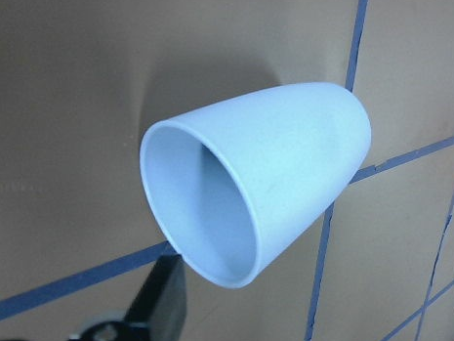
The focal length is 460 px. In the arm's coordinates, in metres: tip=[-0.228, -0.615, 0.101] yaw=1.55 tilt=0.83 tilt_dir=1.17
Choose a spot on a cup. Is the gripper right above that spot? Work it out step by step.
Cup: pixel (242, 170)
Spot straight below the gripper: (271, 228)
Offset right in the picture ≈ -0.006 m
Offset up in the picture ≈ 0.025 m
Picture right, in the arm's axes = (cos(yaw), sin(yaw)) = (cos(1.55), sin(1.55)) = (0.021, 1.000)
Picture up, in the arm's axes = (-sin(yaw), cos(yaw)) = (-1.000, 0.021)
Move = offset right × picture right + offset up × picture up = -0.006 × (0.021, 1.000) + 0.025 × (-1.000, 0.021) = (-0.025, -0.005) m
Goal = tip + move = (-0.228, -0.615) + (-0.025, -0.005) = (-0.253, -0.620) m
Distance to move = √((-0.025)² + (-0.005)²) = 0.025 m
Lined up (within 0.02 m)? 0.025 ≥ 0.02, so no
